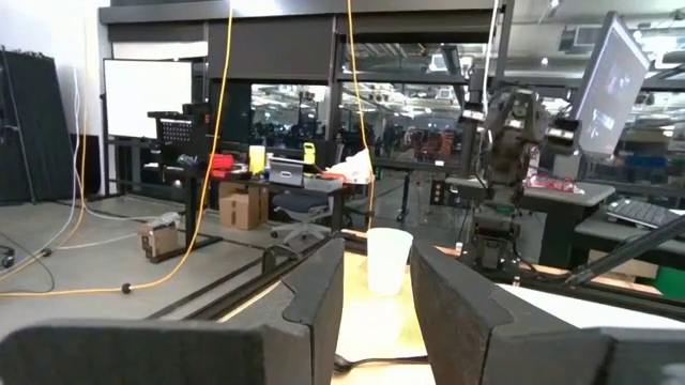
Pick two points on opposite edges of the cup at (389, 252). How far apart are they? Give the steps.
Actual span ≈ 12.1 cm
Endpoints: (389, 228), (389, 295)
Apparent span = 295 - 228 = 67 px
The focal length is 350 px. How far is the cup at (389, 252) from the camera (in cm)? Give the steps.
Depth = focal length × actual span / apparent span = 350 × 12.1 / 67 = 63.2 cm
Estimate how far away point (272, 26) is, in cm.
333.5
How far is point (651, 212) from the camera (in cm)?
107.8
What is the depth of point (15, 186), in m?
3.743
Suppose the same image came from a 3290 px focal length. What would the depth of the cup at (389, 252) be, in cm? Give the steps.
Depth = focal length × actual span / apparent span = 3290 × 12.1 / 67 = 594.2 cm
